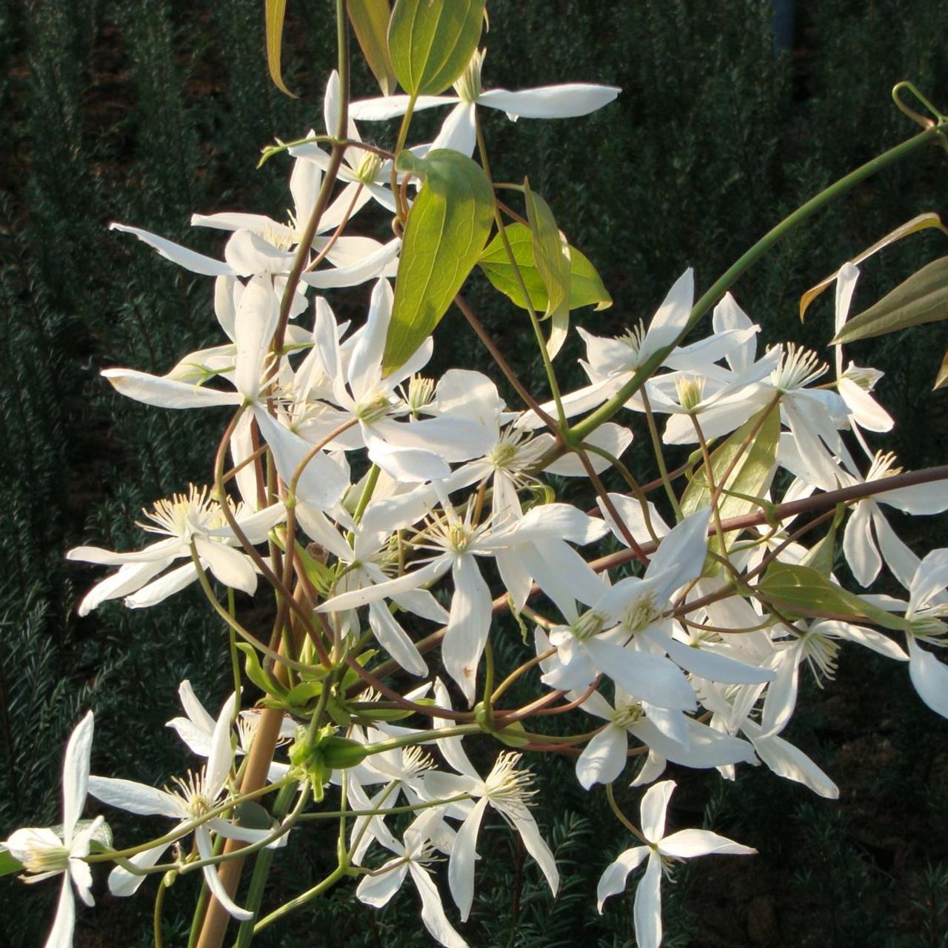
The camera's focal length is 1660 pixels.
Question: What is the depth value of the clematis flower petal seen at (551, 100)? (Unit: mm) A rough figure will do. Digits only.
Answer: 360

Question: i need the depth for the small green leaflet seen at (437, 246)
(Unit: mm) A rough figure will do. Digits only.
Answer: 323

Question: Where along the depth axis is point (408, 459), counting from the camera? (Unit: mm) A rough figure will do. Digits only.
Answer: 318

